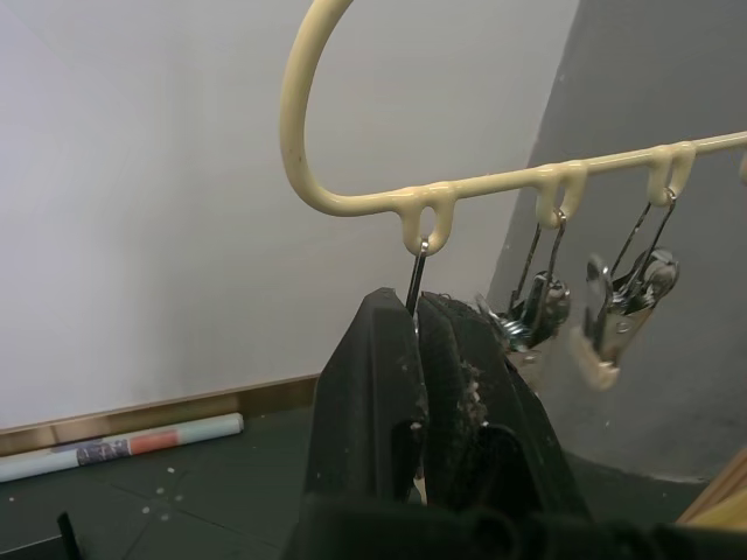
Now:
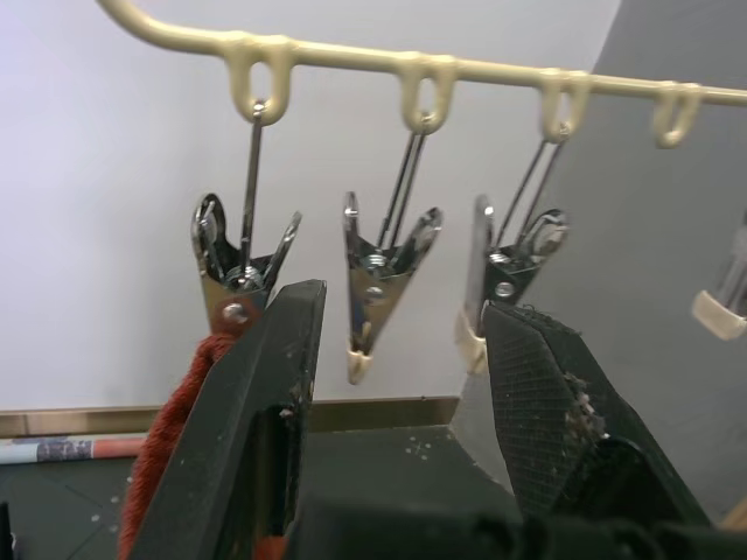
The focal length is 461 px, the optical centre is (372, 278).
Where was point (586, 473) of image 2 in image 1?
on the gripper
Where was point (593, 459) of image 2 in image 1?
on the gripper
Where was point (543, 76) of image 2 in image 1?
moved
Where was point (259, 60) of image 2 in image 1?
moved
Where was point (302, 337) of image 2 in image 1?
on the gripper
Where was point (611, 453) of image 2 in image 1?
on the gripper
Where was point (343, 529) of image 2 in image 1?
on the gripper
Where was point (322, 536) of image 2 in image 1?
on the gripper
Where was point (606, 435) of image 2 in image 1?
on the gripper
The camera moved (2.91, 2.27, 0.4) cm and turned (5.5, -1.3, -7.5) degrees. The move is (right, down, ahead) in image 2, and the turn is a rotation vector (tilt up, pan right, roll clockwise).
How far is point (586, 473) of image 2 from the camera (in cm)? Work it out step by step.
Same point in image 1: it moves with the camera, so can't triangulate
Estimated depth ≈ 6.4 cm
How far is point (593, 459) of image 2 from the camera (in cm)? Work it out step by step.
Same point in image 1: it moves with the camera, so can't triangulate
Estimated depth ≈ 6.3 cm
